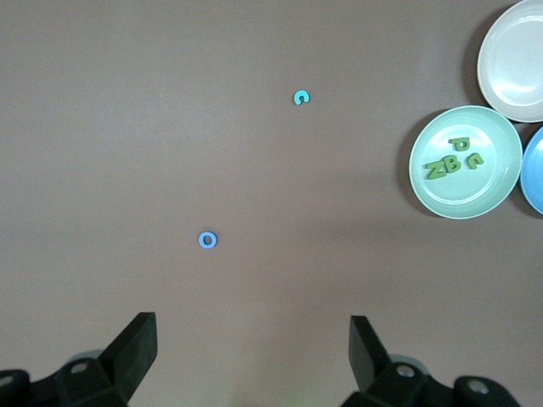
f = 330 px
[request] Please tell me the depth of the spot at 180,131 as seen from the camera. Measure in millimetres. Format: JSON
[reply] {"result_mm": 588}
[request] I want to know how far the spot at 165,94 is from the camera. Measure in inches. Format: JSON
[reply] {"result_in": 22.7}
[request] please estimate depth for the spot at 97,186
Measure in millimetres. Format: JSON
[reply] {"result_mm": 607}
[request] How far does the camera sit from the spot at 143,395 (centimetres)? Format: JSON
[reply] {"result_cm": 69.0}
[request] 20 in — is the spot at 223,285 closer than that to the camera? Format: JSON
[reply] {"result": false}
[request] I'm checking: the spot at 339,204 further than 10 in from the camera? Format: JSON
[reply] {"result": true}
